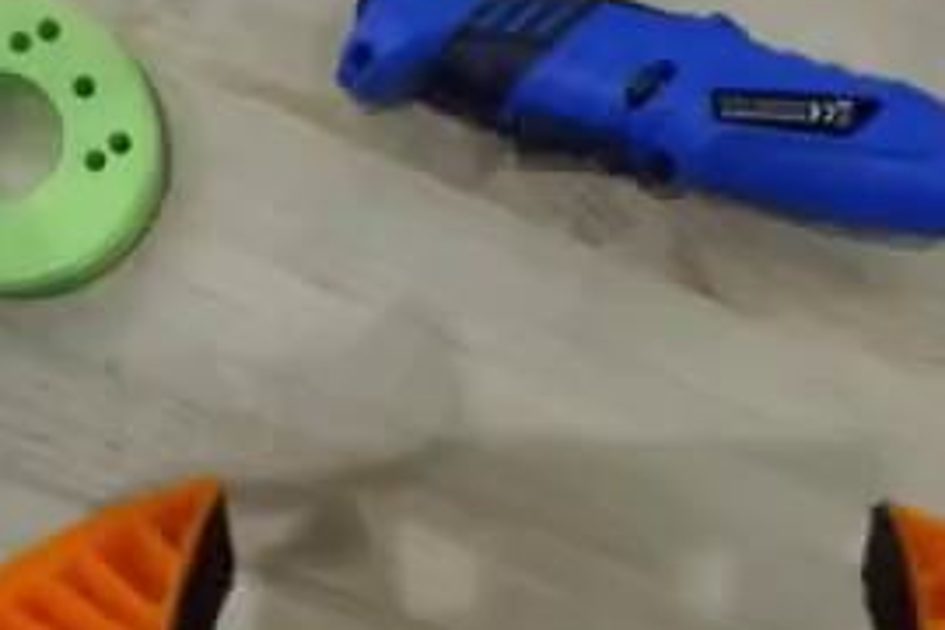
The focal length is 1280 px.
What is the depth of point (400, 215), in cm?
40.1
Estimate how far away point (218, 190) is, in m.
0.39
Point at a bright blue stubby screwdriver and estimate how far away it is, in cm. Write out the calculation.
Position in the image: (617, 82)
Edge pixels: (685, 187), (725, 17)
Apparent size = sqrt((725 - 685)**2 + (187 - 17)**2) = 175 px
Actual size ~ 5.2 cm
Depth = focal length * actual size / apparent size = 1280 * 5.2 / 175 = 38.0 cm
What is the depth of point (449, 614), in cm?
39.9
